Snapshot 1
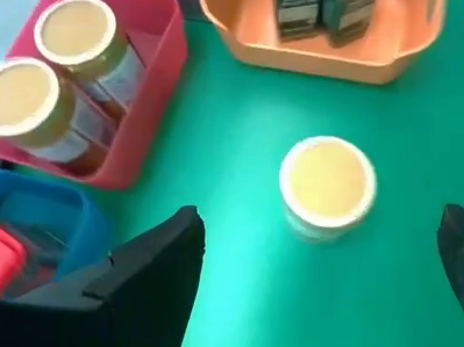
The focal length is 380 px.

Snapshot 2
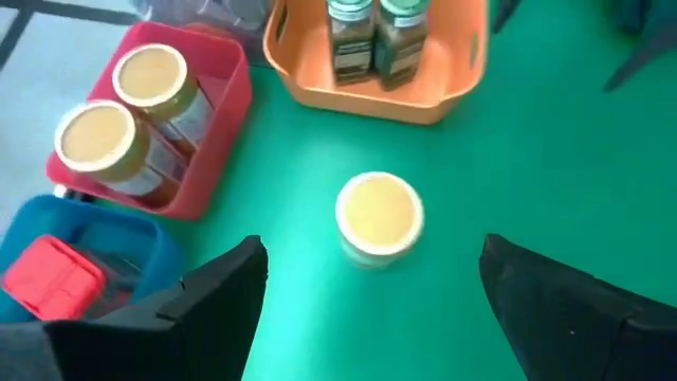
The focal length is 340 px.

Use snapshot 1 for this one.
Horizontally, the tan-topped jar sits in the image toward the left.
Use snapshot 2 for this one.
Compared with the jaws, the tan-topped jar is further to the left in the image.
